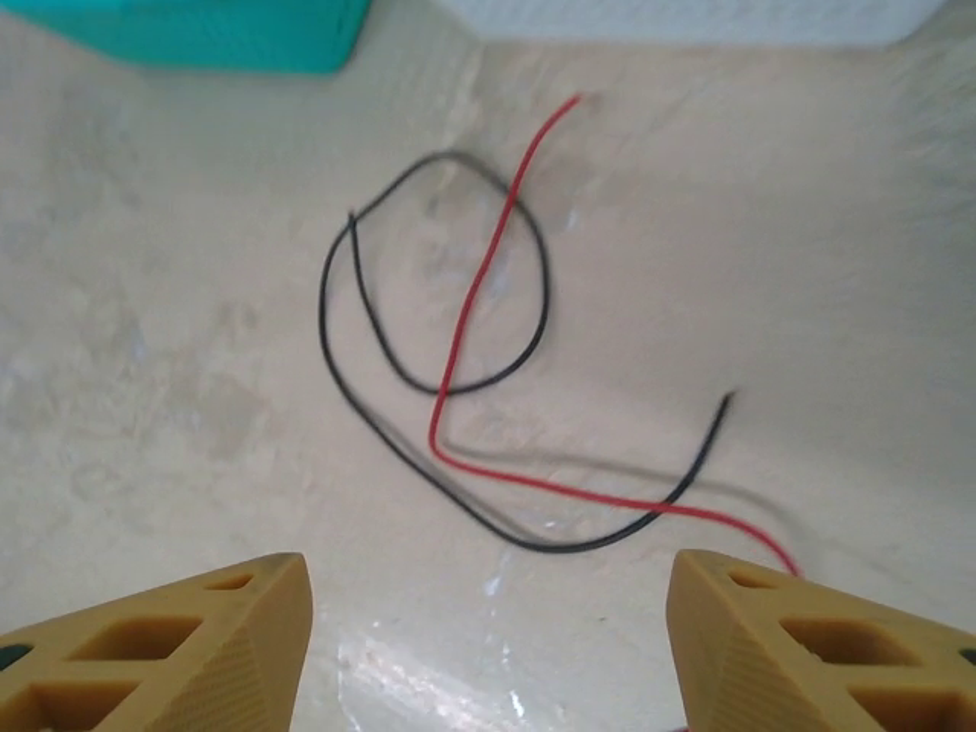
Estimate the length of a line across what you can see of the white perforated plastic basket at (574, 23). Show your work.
Physical size ~ 18.1 cm
Edge pixels: (465, 22), (923, 22)
Size in the image = 923 - 465 = 458 px
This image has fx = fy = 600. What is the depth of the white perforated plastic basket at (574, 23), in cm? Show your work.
Depth = focal length * physical size / size in the image = 600 * 18.1 / 458 = 23.7 cm
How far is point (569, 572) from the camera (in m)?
0.234
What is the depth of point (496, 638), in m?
0.239
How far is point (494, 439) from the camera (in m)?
0.258
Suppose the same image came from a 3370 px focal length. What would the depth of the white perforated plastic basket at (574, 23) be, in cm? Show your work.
Depth = focal length * physical size / size in the image = 3370 * 18.1 / 458 = 133.2 cm
